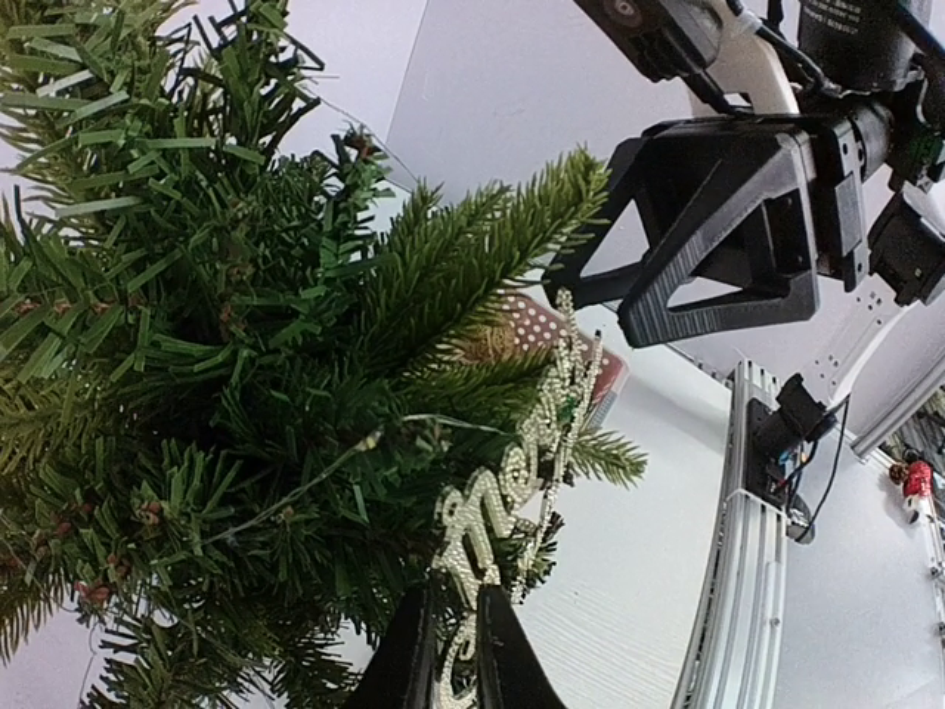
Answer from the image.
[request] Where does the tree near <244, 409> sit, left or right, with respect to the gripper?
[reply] Should be left.
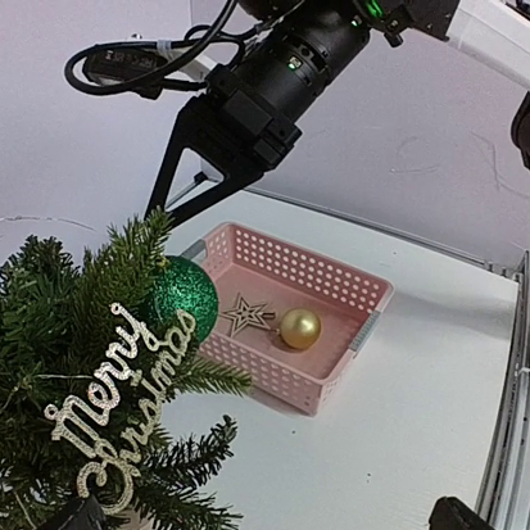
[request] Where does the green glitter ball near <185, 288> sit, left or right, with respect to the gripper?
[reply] Should be left.
